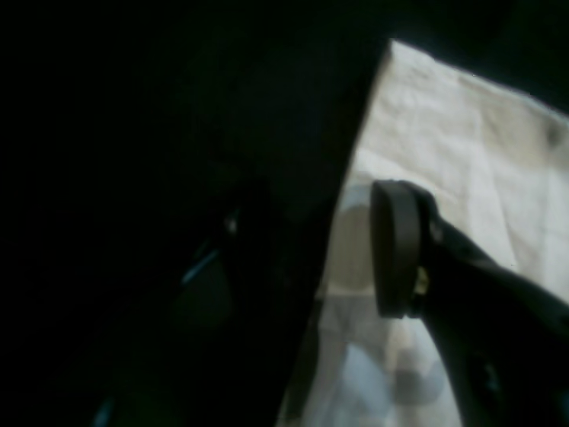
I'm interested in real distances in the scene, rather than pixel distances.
Operator: How far off is pixel (472, 41) from pixel (498, 63)? Tell me briefly.
Robot: As the crow flies, pixel (498, 63) to pixel (472, 41) is 1.2 centimeters.
Operator: What's the camera depth reading for pixel (498, 63)? Tell me briefly.
Robot: From the lens, pixel (498, 63) is about 10.4 centimeters away.
Operator: Please give distance of pixel (481, 107) from pixel (211, 44). Tell me briefly.
Robot: The straight-line distance between pixel (481, 107) and pixel (211, 44) is 9.4 centimeters.
Operator: How far does pixel (358, 125) lie from the point of view of this shot? Answer in a sentence.
Robot: In this image, the depth of pixel (358, 125) is roughly 10.6 centimeters.
